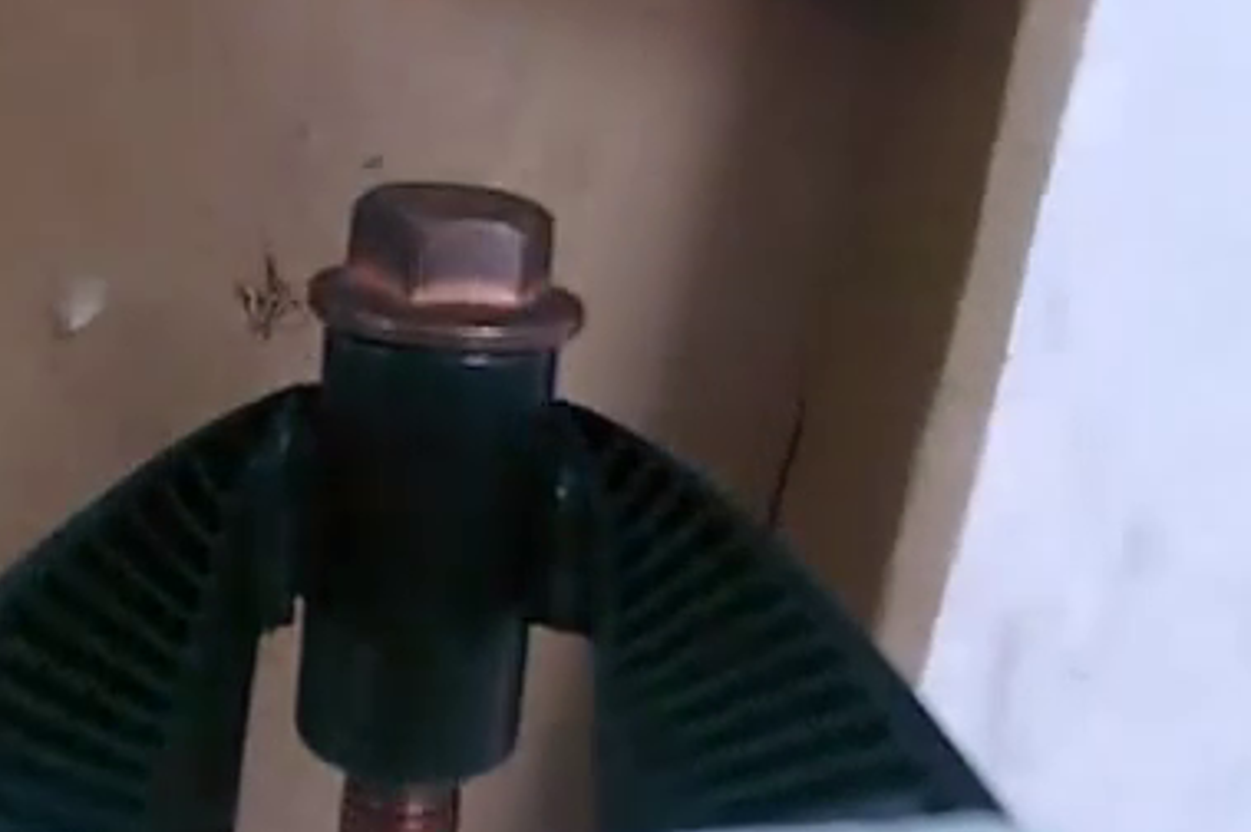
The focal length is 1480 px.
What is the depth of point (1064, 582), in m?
0.180
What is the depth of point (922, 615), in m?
0.152
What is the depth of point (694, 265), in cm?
18.1
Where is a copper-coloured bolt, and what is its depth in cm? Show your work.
Pixel: (447, 269)
Edges: (441, 345), (458, 187)
Size in pixels = √((458 - 441)² + (345 - 187)²) = 159 px
Physical size ≈ 1.3 cm
Distance = focal length · physical size / size in pixels = 1480 · 1.3 / 159 = 12.1 cm
